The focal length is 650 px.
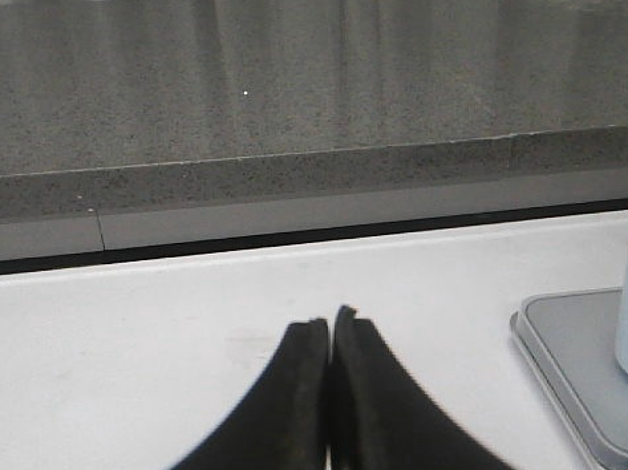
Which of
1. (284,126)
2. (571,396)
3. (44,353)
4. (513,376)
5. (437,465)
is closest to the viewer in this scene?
(437,465)

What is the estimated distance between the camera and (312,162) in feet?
1.881

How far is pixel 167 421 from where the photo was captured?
441 mm

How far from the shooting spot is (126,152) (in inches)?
22.54

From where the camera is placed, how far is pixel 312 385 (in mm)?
97

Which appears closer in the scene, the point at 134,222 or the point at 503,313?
the point at 503,313

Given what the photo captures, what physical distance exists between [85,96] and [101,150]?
149 millimetres

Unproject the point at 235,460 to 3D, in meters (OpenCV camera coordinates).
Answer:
(-0.009, 0.025, 0.075)

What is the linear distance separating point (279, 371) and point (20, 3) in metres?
1.132

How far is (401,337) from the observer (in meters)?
0.505

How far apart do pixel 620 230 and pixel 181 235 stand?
16.50 inches

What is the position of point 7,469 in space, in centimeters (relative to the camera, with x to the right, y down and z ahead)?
(-18.8, 14.4, 41.3)

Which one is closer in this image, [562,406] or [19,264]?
[562,406]

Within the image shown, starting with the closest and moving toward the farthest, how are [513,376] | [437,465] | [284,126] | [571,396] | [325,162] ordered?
1. [437,465]
2. [571,396]
3. [513,376]
4. [325,162]
5. [284,126]

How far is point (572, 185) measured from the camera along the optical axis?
0.642 m

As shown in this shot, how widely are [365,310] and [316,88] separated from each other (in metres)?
0.285

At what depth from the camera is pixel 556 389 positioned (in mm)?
423

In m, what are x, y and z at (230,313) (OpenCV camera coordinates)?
(-0.068, 0.064, 0.534)

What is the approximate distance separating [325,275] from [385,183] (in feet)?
0.337

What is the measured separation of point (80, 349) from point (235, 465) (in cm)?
46.5

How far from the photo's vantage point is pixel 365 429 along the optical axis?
8.3 centimetres

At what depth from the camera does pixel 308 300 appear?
1.793 feet

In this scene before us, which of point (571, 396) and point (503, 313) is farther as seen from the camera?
point (503, 313)
